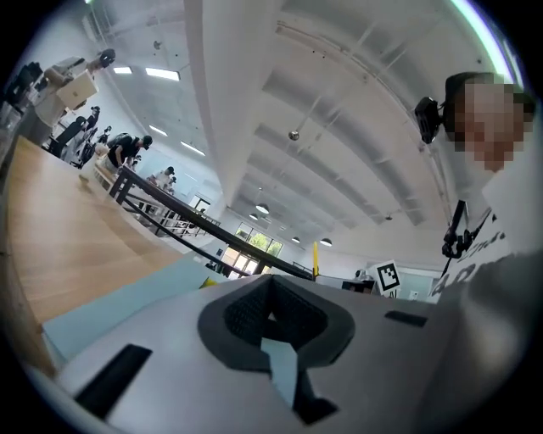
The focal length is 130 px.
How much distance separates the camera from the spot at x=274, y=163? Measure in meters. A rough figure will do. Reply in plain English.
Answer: Maybe 4.8 meters.
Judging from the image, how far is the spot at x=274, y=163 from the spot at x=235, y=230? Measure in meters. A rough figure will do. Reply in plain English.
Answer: Somewhere around 4.7 meters.
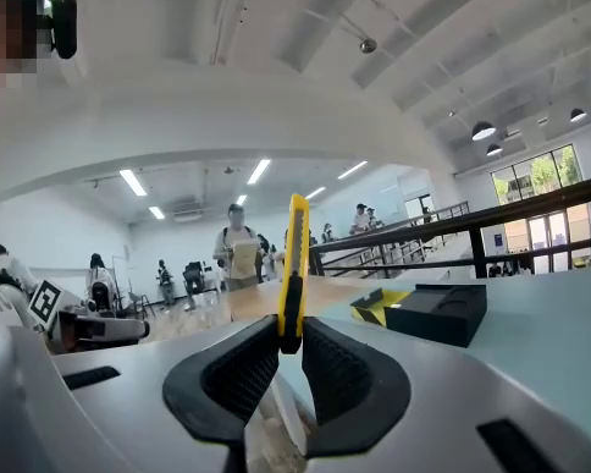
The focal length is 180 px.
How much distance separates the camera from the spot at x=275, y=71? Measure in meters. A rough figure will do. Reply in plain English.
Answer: Maybe 2.2 meters.
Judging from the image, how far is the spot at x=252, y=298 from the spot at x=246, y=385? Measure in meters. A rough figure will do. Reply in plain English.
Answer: Somewhere around 1.5 meters.
